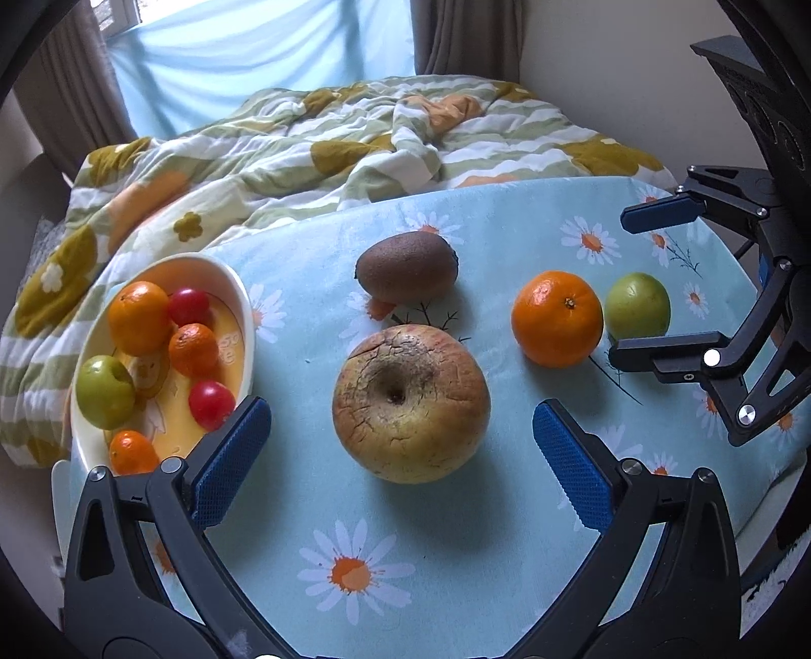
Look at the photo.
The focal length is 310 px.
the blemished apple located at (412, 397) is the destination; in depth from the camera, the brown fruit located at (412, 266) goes closer
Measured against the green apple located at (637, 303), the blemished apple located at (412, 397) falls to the left in the image.
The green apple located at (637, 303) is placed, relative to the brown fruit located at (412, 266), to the right in this shot.
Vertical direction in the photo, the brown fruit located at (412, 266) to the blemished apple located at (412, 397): down.
